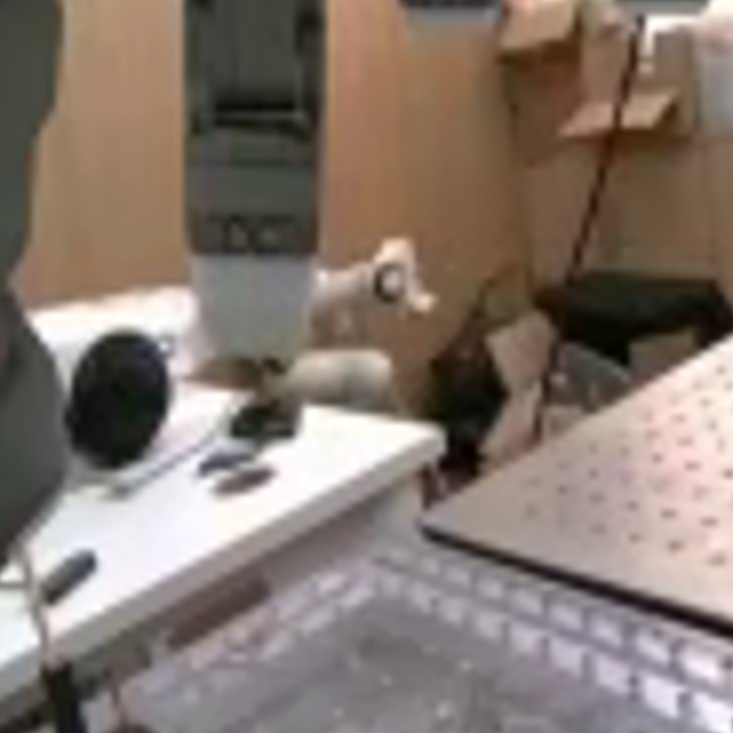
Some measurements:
Measure how far the surface at [585, 697] and the surface at [713, 75] are from each other. Roughly is fine. Answer in a sentence.
=> The distance separating the surface at [585, 697] and the surface at [713, 75] is roughly 2.7 m.
Camera distance of the surface at [713, 75]? Roughly is fine. Answer in a sentence.
=> The camera sees the surface at [713, 75] at a depth of 2.9 m.
What's the extra depth of the surface at [641, 266] beyond the surface at [179, 115]? Roughly is fine. Answer in a sentence.
=> With the surface at [179, 115] set to zero depth, the surface at [641, 266] sits at 0.4 m.
I need to know which is nearer the camera, the surface at [585, 697] or the surface at [474, 67]. Answer in a sentence.
=> Weighing the surface at [585, 697] against the surface at [474, 67] for camera distance, the nearer is the surface at [585, 697].
Which would the camera see as farther away: the surface at [147, 3] or the surface at [219, 689]? Answer in a sentence.
=> Of the surface at [147, 3] and the surface at [219, 689], the camera is farther from the surface at [147, 3].
